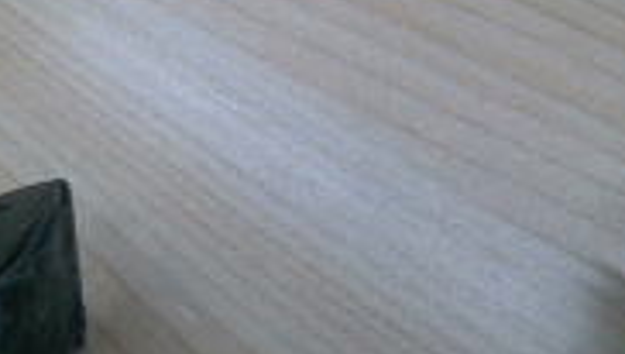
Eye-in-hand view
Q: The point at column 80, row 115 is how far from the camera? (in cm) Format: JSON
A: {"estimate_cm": 12.0}
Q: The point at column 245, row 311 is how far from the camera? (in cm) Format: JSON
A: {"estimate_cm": 10.6}
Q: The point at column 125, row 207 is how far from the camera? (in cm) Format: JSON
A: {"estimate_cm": 11.2}
